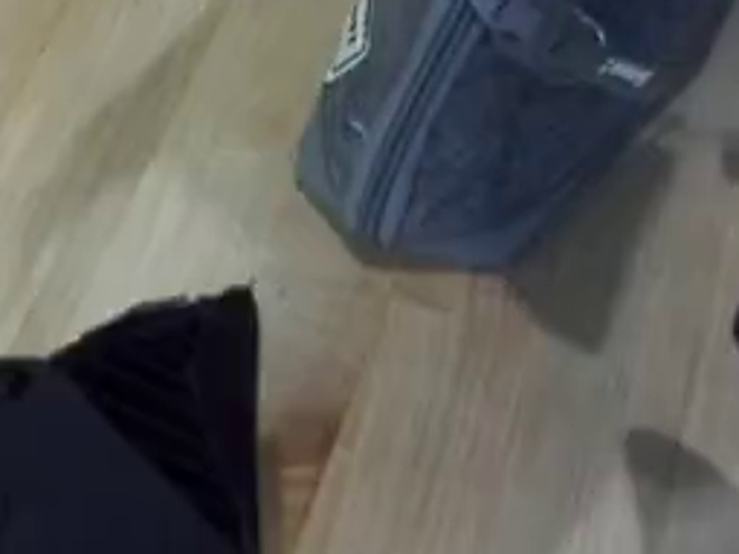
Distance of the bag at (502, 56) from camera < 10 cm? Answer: no
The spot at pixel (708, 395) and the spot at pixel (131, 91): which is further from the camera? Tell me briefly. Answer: The spot at pixel (131, 91), it's more distant.
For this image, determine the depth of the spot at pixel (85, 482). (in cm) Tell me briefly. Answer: 10.2 cm from the camera.
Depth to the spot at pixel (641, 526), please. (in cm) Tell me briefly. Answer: Approximately 29.7 cm.
